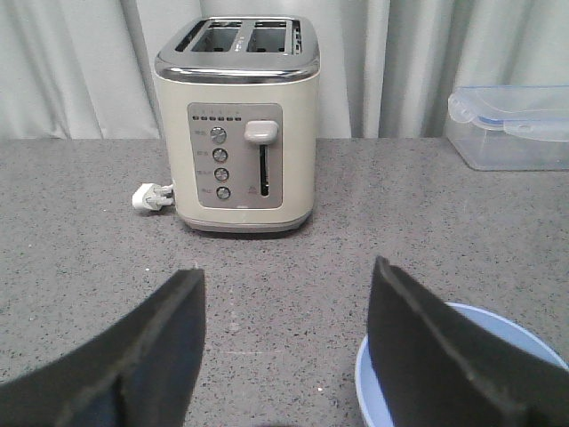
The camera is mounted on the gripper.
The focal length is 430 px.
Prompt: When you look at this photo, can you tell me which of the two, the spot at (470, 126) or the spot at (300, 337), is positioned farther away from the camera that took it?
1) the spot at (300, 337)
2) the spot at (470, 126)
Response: 2

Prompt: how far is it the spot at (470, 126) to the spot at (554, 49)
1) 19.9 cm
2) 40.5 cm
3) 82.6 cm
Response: 1

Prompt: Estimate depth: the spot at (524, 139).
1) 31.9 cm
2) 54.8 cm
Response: 2

